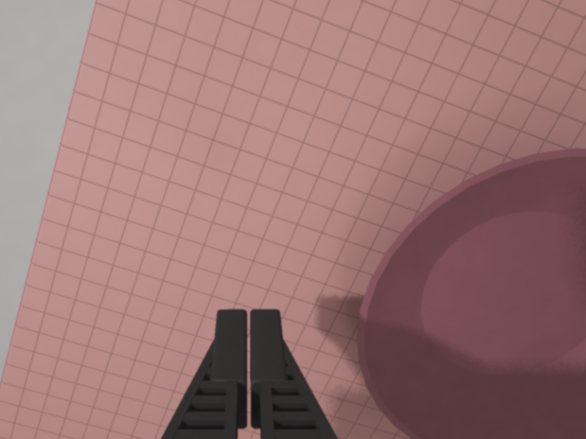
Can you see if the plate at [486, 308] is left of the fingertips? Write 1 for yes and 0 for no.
0
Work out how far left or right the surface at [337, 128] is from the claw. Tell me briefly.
Looks like 3.5 cm to the right.
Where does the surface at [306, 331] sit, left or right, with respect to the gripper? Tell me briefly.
Right for the surface at [306, 331].
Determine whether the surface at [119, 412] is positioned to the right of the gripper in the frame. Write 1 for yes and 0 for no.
0
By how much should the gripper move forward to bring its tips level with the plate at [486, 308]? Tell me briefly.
5.9 cm along the approach axis.
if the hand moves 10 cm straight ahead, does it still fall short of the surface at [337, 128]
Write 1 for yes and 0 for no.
0
